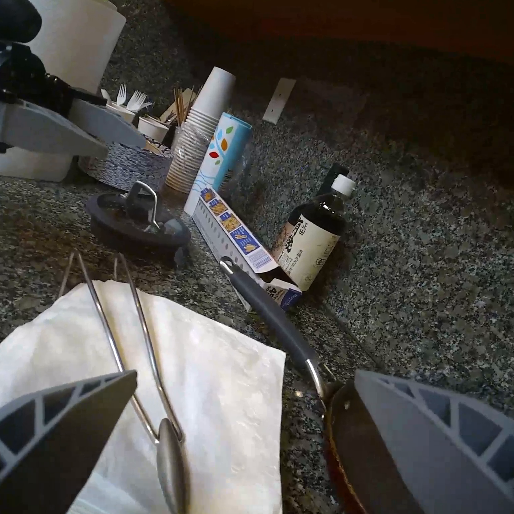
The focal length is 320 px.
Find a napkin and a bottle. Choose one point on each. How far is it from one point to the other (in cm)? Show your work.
Napkin: at (221, 377), depth ~ 23.0 cm
Bottle: at (319, 227), depth ~ 45.9 cm
Gap across the image ~ 19.3 cm
Depth gap = 45.9 - 23.0 = 22.9 cm
Total distance = sqrt(gap across the image**2 + depth gap**2) = sqrt(19.3**2 + 22.9**2) = 29.9 cm
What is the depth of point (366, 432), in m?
0.304
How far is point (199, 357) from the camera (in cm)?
23.8
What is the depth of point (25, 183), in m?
0.456
